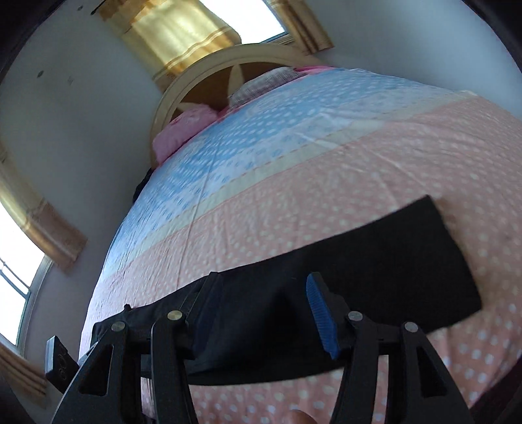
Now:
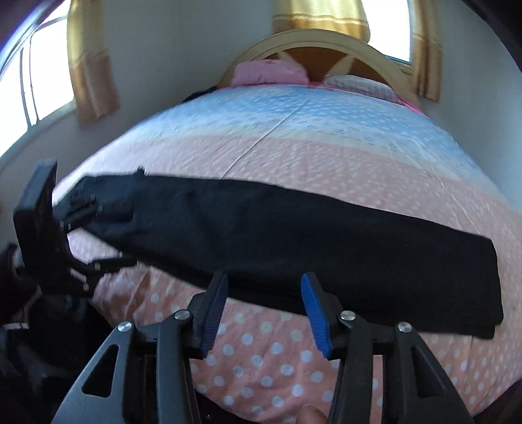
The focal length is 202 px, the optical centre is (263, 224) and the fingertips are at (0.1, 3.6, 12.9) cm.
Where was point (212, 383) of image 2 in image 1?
out of view
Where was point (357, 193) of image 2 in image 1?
[269, 246]
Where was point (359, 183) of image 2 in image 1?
[271, 229]
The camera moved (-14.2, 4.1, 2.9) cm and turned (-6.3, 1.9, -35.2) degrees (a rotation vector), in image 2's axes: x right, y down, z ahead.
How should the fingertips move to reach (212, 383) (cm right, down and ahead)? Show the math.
Same point in image 1: out of view, so can't triangulate
Depth ≈ 12.5 cm
Right of the camera ≈ -4.3 cm
Down from the camera ≈ 13.2 cm
Offset = (right, down, depth) - fingertips = (-4.3, 13.2, 12.5) - (0.1, 3.6, 12.9) = (-4.4, 9.6, -0.4) cm
Is that point where the fingertips would close? no
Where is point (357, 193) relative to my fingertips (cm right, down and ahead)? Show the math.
Same point in image 1: (269, 246)
Lens distortion: too large to triangulate
Depth ≈ 26.0 cm
Right of the camera ≈ 13.2 cm
Down from the camera ≈ -4.4 cm
Offset = (right, down, depth) - fingertips = (13.2, -4.4, 26.0) - (0.1, 3.6, 12.9) = (13.1, -8.0, 13.1) cm
Is that point where the fingertips would close? no
